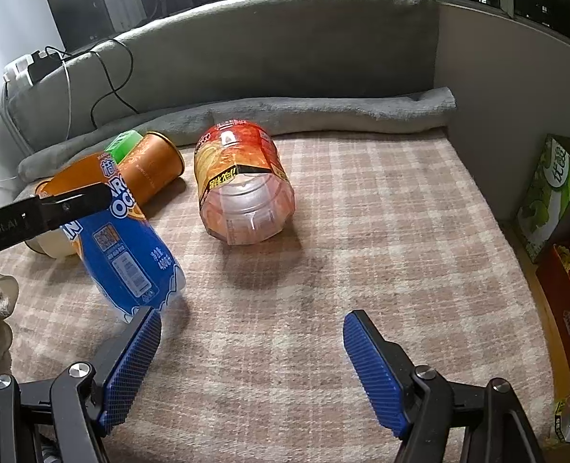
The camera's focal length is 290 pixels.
What's the depth to the surface at (356,452) in metres? Answer in a sentence.
The surface at (356,452) appears at a camera distance of 0.133 m.
For this image, determine the depth of the surface at (91,400). (in metres) Answer in a sentence.
The surface at (91,400) lies at roughly 0.057 m from the camera.
Compute the depth of the surface at (416,214) in camera coordinates. (in metres) Answer in a sentence.
Measured from the camera, the surface at (416,214) is 0.258 m away.
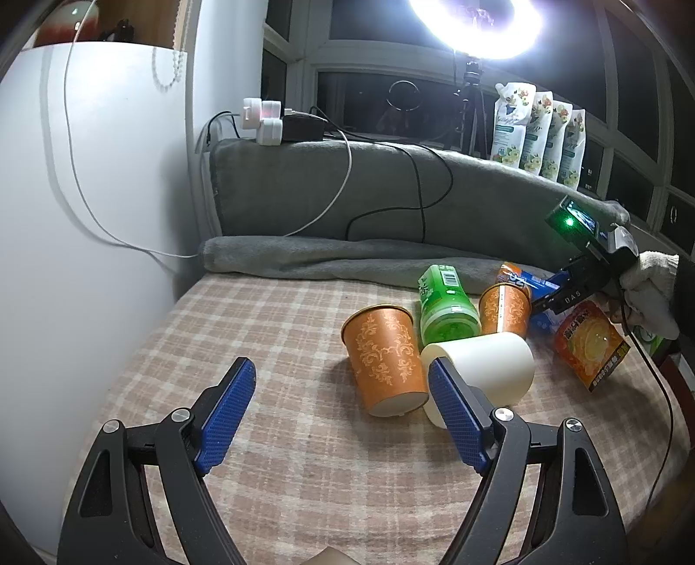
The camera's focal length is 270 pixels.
What's the depth to the surface at (167,405) in metres? Answer in a sentence.
The surface at (167,405) appears at a camera distance of 0.192 m.
For this image, determine the depth of the surface at (390,244). (in metres) Answer in a sentence.
The surface at (390,244) lies at roughly 0.387 m from the camera.
Compute the depth of the surface at (359,294) in camera coordinates. (in metres) Answer in a sentence.
Measured from the camera, the surface at (359,294) is 0.360 m away.
